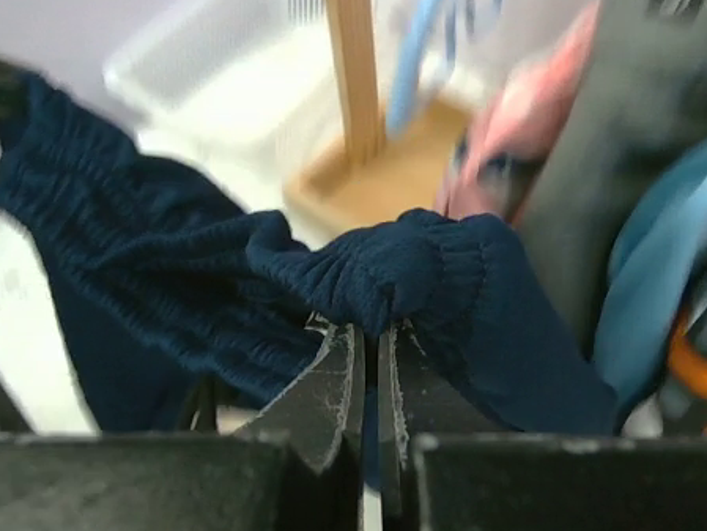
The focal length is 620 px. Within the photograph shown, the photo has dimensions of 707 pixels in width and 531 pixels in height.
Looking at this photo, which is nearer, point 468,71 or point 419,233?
point 419,233

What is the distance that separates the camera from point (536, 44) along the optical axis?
0.773 m

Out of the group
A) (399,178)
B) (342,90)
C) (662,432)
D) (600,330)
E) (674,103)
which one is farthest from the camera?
(399,178)

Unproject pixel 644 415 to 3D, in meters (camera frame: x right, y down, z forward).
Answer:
(0.136, 0.070, 0.283)

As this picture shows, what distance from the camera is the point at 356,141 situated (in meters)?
0.719

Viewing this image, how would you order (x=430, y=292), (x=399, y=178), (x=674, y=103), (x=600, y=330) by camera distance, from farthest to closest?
(x=399, y=178) > (x=600, y=330) > (x=674, y=103) > (x=430, y=292)

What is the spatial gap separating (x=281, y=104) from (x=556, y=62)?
66.2cm

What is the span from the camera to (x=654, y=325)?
0.870 feet

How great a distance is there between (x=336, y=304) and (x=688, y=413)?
0.200 metres

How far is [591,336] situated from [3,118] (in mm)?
311

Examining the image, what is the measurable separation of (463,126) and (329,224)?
0.215 meters

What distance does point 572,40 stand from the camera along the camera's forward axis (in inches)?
10.24

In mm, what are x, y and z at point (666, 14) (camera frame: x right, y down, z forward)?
(115, -92, 215)

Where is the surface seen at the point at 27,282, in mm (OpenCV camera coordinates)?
(-390, 20, 754)

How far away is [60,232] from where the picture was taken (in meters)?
0.270

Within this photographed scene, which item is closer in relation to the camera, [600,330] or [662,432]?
[662,432]

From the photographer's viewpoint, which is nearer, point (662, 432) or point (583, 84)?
point (583, 84)

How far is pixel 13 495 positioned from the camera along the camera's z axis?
34 mm

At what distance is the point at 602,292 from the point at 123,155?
241 mm

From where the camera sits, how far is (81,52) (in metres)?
0.804

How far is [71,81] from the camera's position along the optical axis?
0.819 metres

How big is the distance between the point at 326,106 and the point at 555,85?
0.636 m

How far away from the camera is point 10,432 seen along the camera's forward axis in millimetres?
650
